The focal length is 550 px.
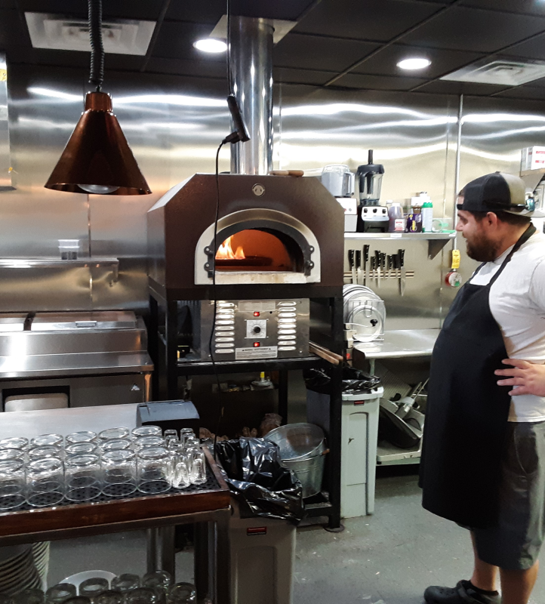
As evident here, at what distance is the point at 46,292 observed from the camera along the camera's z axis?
3.57 m

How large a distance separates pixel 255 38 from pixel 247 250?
1118mm

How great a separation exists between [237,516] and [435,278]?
110 inches

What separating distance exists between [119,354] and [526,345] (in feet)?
6.99

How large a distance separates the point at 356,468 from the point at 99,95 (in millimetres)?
2329

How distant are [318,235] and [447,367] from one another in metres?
0.93

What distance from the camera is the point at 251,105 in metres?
2.91

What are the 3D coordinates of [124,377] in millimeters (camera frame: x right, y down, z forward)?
(-806, 414, 2996)

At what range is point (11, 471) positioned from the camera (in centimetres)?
134

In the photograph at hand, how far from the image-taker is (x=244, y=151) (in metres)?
2.92

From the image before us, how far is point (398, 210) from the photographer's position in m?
3.86

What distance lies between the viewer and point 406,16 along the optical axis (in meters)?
2.66

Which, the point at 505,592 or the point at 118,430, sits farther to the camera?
the point at 505,592

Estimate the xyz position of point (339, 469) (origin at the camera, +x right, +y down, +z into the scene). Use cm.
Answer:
(35, 87, 285)

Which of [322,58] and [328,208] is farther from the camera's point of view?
[322,58]

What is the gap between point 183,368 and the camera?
8.62 ft

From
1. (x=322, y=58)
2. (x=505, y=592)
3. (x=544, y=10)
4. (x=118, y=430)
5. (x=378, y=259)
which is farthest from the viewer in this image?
(x=378, y=259)

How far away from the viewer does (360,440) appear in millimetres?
3055

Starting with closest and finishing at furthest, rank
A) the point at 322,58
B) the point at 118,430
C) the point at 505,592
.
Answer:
the point at 118,430 < the point at 505,592 < the point at 322,58

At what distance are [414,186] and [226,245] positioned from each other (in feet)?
6.03

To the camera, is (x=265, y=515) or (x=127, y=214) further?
(x=127, y=214)

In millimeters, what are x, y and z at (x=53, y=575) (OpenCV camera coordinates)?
(-976, 1217, 2441)

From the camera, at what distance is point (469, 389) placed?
2.05 m
